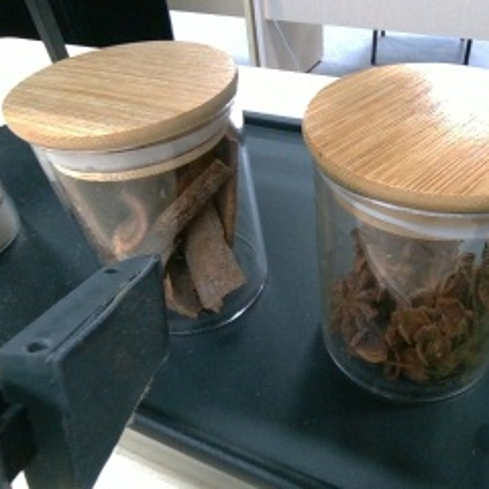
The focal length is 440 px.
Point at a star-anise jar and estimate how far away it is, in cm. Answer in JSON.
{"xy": [445, 143], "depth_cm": 10.3}
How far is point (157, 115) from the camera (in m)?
0.11
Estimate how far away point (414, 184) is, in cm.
9.3
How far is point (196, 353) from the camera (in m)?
0.17
